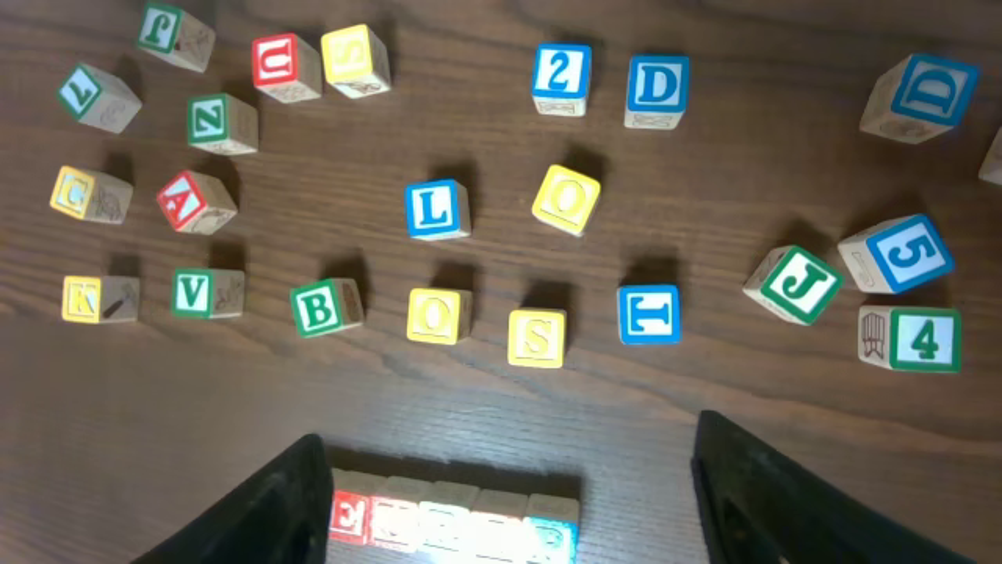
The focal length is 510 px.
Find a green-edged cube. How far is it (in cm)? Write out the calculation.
Position in the image: (794, 282)
Opposite edges: (773, 313), (812, 256)
Size in pixels = √((812 − 773)² + (313 − 256)²) = 69 px
Real size ≈ 3.4 cm
Distance from the camera = focal length × real size / size in pixels = 510 × 3.4 / 69 = 25.1 cm
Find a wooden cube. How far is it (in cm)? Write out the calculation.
Position in the image: (102, 104)
Opposite edges: (81, 122), (117, 76)
Size in pixels = √((117 − 81)² + (122 − 76)²) = 58 px
Real size ≈ 4.0 cm
Distance from the camera = focal length × real size / size in pixels = 510 × 4.0 / 58 = 35.2 cm
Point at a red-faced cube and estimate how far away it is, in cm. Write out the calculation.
Position in the image: (287, 60)
Opposite edges: (287, 33), (287, 102)
Size in pixels = 102 − 33 = 69 px
Real size ≈ 4.2 cm
Distance from the camera = focal length × real size / size in pixels = 510 × 4.2 / 69 = 31.0 cm
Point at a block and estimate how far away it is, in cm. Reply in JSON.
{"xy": [916, 107], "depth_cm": 24.3}
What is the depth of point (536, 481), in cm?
30.8
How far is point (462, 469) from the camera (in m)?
0.317
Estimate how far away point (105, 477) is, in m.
0.369
